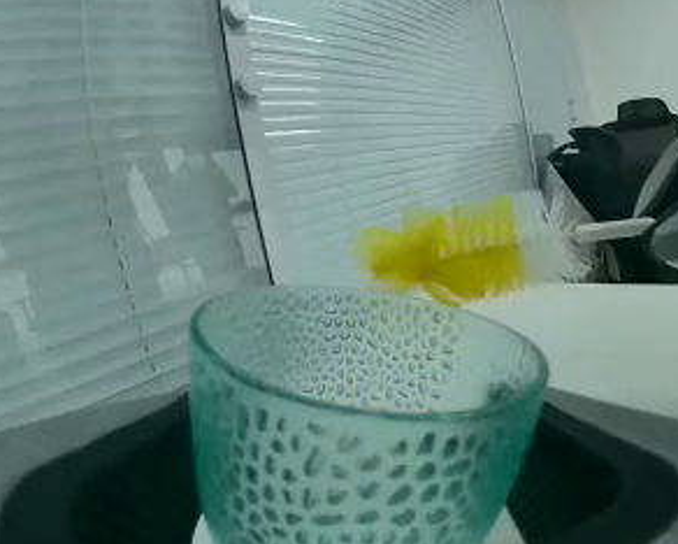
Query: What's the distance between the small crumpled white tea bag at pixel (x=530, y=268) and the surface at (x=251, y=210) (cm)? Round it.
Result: I'd need a view that shows the small crumpled white tea bag, and this one doesn't.
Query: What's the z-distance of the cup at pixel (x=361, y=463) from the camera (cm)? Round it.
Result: 4 cm.
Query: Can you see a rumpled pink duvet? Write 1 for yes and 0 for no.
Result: 0
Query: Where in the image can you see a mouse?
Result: I can't spot any mouse.
